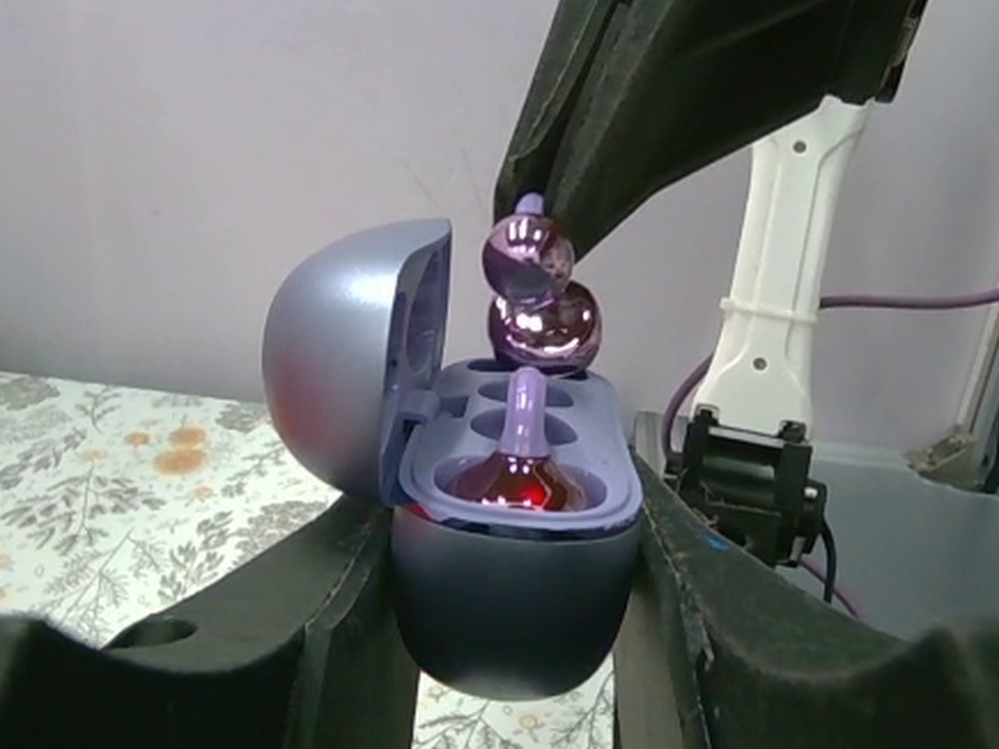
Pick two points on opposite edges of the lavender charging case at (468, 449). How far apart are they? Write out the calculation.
Physical size ≈ 5.5 cm
Endpoints: (343, 239), (598, 665)
Size in the image = √((598 - 343)² + (665 - 239)²) = 496 px
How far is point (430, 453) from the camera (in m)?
0.110
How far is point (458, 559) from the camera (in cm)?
8.8
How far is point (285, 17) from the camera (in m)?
0.719
